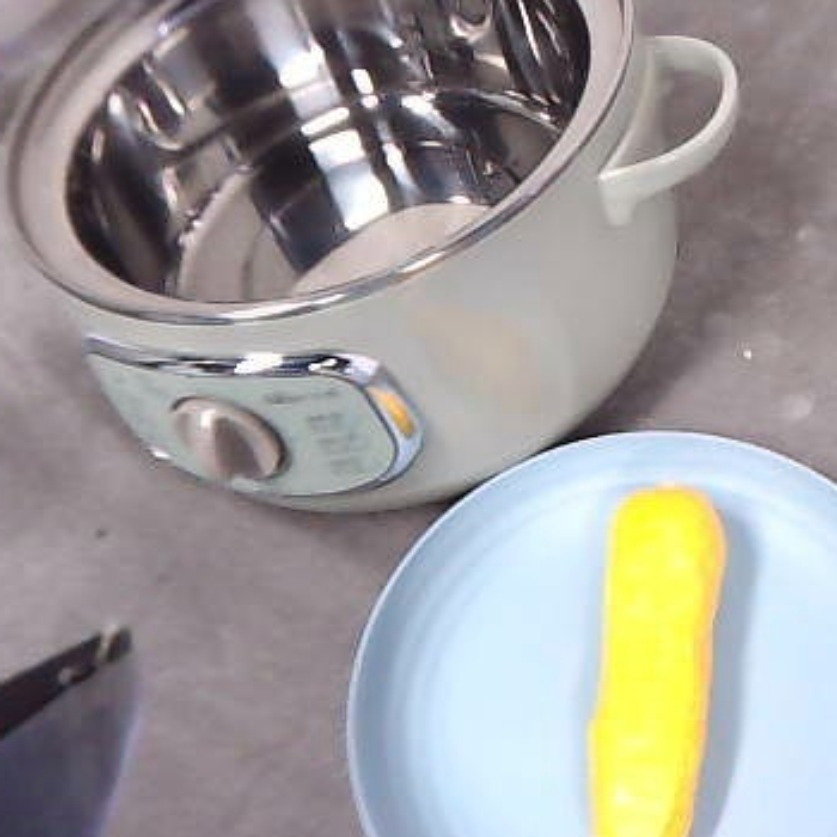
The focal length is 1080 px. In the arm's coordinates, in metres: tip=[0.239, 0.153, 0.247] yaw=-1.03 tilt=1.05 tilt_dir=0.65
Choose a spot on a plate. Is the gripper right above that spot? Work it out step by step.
Plate: at (481, 766)
Where the gripper would land: below the image
Gap right in the image ≈ -0.054 m
Gap up in the image ≈ 0.081 m
Image right, in the arm's axes = (cos(yaw), sin(yaw)) = (cos(-1.03), sin(-1.03)) = (0.515, -0.857)
Image up, in the arm's axes = (-sin(yaw), cos(yaw)) = (0.857, 0.515)
Move = gap right · image right + gap up · image up = -0.054 · (0.515, -0.857) + 0.081 · (0.857, 0.515) = (0.042, 0.088) m
New position = tip + move = (0.239, 0.153) + (0.042, 0.088) = (0.281, 0.241) m
Length of the move = √(0.042² + 0.088²) = 0.098 m
Lined up (within 0.02 m)? 0.098 ≥ 0.02, so no
